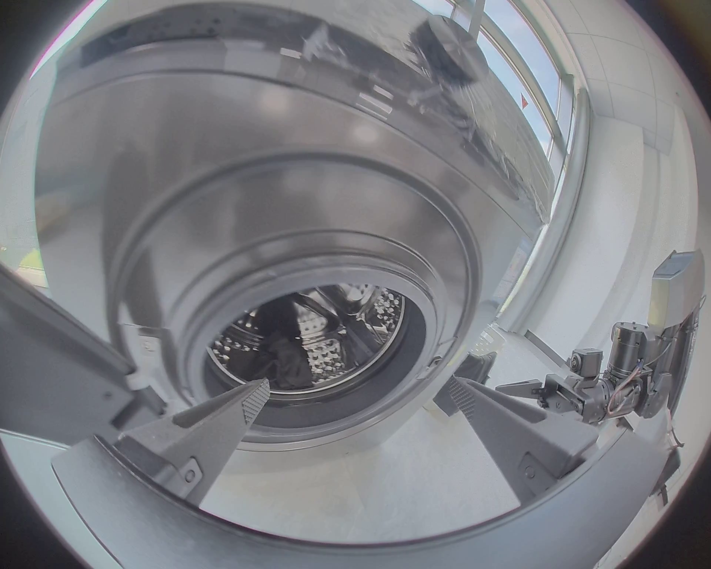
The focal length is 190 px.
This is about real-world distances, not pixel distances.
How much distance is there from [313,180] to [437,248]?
0.417 feet

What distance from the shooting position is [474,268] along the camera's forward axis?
0.211m

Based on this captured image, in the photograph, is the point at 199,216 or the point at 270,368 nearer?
the point at 199,216

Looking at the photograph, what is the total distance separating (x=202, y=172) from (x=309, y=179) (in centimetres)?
6.1

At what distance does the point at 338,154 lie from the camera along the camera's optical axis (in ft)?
0.327

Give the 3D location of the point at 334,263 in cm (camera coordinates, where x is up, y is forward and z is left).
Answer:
(1.5, 14.2, 1.5)

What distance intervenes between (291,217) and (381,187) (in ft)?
0.208

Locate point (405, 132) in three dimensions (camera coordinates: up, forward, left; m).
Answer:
(0.098, 0.101, -0.033)

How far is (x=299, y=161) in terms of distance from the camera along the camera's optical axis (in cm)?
9.5

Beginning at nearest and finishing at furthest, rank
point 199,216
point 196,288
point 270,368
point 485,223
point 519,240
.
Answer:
point 199,216 < point 196,288 < point 485,223 < point 519,240 < point 270,368

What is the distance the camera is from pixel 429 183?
0.130 meters

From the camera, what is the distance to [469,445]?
0.579m

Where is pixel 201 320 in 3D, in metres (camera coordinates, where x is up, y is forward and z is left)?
(-0.028, 0.122, 0.117)

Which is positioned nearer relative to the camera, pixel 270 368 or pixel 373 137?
pixel 373 137

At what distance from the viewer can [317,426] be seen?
0.290 meters

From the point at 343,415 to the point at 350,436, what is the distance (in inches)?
4.12

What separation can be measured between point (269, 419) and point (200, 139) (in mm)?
356

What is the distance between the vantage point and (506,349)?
1.400 m

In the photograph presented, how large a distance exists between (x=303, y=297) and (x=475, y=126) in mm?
481

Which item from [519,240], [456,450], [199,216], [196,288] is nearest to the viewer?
[199,216]

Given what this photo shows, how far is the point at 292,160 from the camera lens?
0.093m

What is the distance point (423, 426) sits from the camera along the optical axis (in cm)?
64.4
